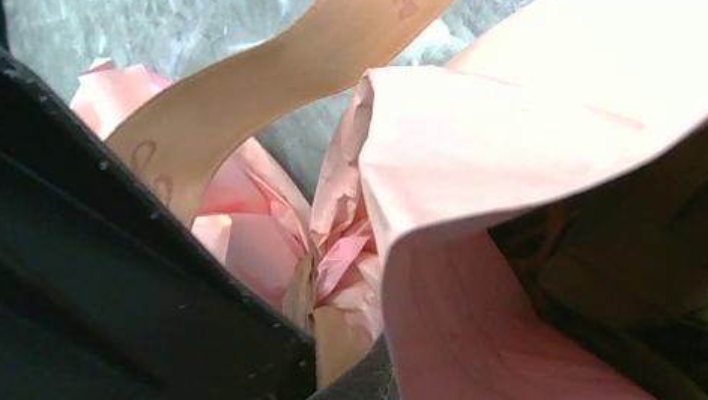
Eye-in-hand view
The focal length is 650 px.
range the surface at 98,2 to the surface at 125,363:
221 mm
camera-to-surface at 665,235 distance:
86 mm
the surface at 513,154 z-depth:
77 mm
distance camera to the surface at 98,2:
288 mm
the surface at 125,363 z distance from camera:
106 mm
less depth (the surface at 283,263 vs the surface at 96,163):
the surface at 96,163
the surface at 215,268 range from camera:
120 mm
